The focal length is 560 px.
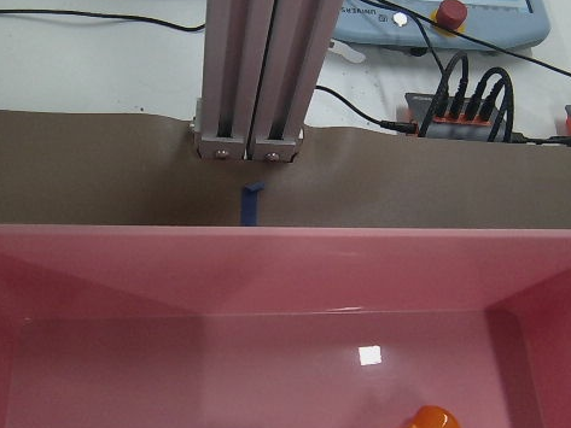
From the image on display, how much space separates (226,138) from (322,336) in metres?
0.137

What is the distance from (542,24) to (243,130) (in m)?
0.420

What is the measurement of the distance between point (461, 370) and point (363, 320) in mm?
67

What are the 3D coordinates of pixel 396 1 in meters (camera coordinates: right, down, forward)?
(0.114, -0.218, 0.580)

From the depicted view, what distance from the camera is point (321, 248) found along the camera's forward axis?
26.2 centimetres

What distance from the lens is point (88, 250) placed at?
9.64 inches

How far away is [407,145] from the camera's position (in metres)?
0.407

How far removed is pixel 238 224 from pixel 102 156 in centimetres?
9.7

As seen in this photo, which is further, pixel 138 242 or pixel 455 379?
pixel 455 379

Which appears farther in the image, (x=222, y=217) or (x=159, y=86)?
(x=159, y=86)

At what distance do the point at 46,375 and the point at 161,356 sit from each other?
59mm

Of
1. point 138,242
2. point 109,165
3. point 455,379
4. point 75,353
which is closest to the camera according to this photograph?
point 138,242

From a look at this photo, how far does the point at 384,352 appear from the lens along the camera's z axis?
334 millimetres

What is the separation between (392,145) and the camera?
404 mm

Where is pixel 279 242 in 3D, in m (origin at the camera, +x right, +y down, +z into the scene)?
(-0.003, 0.013, 0.252)

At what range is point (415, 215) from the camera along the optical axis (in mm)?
383

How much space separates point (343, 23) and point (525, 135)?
0.217 m

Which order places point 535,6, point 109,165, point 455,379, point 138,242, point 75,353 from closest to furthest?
point 138,242 → point 75,353 → point 455,379 → point 109,165 → point 535,6

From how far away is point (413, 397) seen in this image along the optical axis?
0.325m

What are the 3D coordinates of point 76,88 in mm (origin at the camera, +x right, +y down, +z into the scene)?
(-186, -112, 510)

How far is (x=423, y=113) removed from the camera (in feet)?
1.728

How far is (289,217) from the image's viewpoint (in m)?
0.366

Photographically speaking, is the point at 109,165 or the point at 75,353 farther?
the point at 109,165
